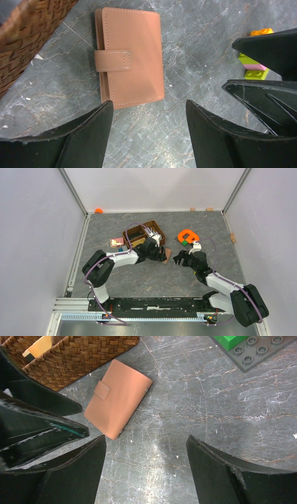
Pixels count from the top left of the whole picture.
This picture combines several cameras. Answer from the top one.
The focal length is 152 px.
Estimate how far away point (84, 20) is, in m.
0.161
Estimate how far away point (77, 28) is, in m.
0.160
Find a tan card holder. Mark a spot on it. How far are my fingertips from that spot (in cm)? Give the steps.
Where the fingertips would meet: at (148, 103), depth: about 14.9 cm
Tan card holder: at (135, 70), depth: about 16.8 cm
Ahead = object depth - fingertip depth = 16.8 - 14.9 = 1.9 cm
Right of the fingertips: about -1.6 cm
Down from the fingertips: about -3.4 cm
Distance = sqrt(ahead^2 + right^2 + down^2) = sqrt(1.9^2 + (-1.6)^2 + (-3.4)^2) = 4.2 cm
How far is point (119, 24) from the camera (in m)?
0.154
